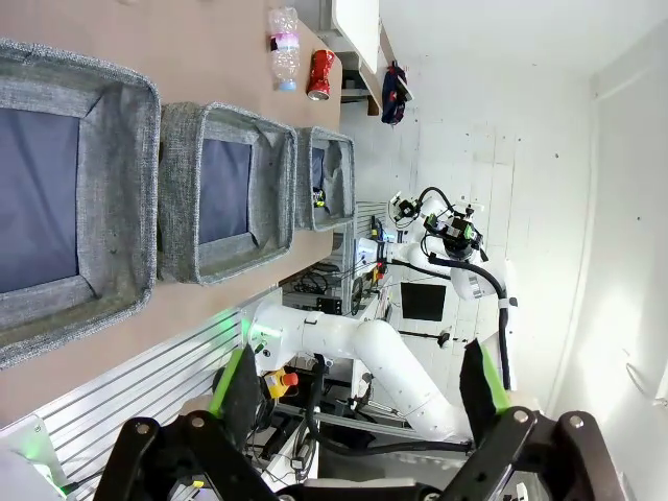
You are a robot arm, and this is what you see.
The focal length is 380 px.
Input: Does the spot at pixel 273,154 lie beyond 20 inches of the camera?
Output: yes
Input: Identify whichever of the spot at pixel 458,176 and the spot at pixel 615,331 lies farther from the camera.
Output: spot at pixel 458,176
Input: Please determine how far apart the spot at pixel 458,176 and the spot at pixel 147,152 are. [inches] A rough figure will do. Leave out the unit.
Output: 150
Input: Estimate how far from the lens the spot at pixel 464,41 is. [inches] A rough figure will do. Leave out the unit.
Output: 117
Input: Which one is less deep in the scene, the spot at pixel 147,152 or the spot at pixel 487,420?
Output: spot at pixel 487,420
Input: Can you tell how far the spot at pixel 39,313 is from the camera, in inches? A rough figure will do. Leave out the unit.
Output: 11
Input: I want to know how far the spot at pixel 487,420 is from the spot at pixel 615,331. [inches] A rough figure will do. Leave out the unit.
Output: 134
